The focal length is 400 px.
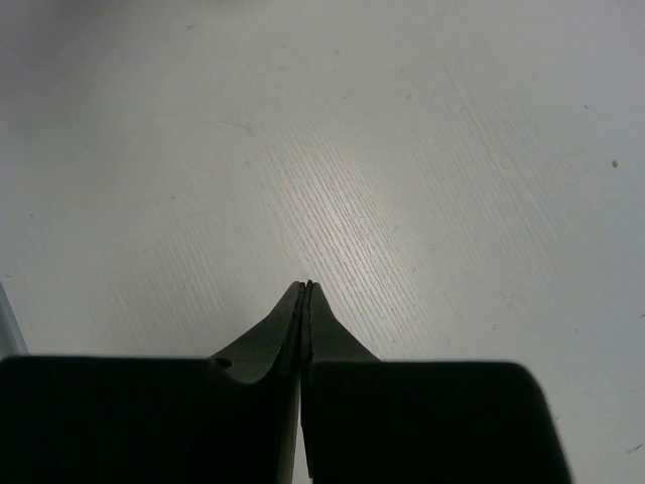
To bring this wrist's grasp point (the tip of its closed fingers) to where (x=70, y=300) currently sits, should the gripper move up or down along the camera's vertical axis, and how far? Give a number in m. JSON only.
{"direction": "down", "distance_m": 0.022}

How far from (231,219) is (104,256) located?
0.315 feet

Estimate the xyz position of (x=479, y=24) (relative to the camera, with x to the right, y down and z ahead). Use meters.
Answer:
(0.137, -0.196, 0.343)

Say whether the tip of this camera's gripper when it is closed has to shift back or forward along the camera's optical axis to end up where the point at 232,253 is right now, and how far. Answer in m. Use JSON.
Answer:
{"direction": "forward", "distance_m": 0.147}

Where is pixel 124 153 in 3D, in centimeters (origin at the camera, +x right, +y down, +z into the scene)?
(-15.2, -7.2, 30.1)

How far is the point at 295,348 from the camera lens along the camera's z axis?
89 mm

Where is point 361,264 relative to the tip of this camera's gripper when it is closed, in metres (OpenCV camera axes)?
(0.036, -0.004, 0.154)

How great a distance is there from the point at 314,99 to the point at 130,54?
0.15m

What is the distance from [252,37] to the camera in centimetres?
32.4

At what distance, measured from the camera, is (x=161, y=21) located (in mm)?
319

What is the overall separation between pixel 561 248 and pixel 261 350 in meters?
0.31

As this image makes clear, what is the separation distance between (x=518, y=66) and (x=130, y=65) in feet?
1.07

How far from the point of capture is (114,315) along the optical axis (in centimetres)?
28.3

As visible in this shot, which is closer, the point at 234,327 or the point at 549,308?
the point at 234,327

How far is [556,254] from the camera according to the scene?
0.32m

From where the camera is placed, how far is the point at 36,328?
277 mm

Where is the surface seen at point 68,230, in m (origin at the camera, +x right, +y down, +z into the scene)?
(-0.188, -0.013, 0.289)

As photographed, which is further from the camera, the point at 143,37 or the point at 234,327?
the point at 143,37

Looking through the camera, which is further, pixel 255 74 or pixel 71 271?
pixel 255 74

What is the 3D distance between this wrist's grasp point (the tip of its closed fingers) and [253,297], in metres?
0.15

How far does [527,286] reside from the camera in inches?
12.27

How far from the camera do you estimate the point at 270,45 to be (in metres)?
0.32

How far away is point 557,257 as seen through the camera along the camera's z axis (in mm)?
317

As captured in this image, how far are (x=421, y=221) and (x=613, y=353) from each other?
185mm

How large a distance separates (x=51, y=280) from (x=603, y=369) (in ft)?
1.39
